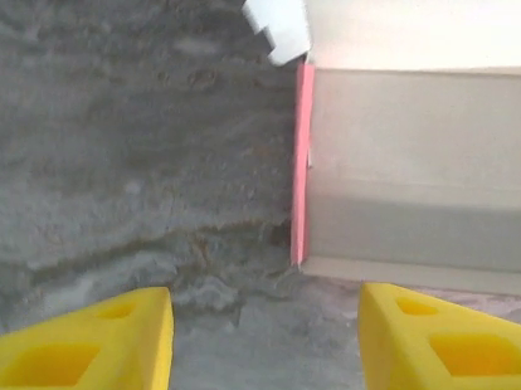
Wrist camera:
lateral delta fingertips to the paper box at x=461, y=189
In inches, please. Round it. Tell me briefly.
From here, 5 inches right.
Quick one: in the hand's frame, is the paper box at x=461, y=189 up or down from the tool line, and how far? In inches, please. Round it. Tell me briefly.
It's 4 inches down.
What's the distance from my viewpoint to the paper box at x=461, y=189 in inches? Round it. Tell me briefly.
I'd estimate 13 inches.
